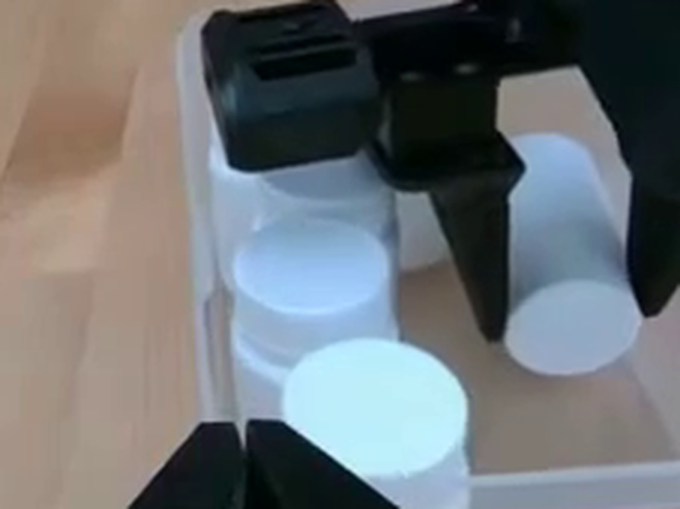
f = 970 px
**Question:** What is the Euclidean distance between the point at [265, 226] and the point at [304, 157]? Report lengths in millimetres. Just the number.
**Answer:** 29

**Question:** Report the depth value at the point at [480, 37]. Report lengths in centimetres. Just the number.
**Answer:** 24.1

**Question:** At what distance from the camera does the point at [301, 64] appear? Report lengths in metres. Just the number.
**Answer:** 0.225

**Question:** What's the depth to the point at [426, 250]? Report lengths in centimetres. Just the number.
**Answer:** 34.0

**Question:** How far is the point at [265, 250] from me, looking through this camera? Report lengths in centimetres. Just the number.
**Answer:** 23.5

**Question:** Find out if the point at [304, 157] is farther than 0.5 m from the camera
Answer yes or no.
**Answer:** No.

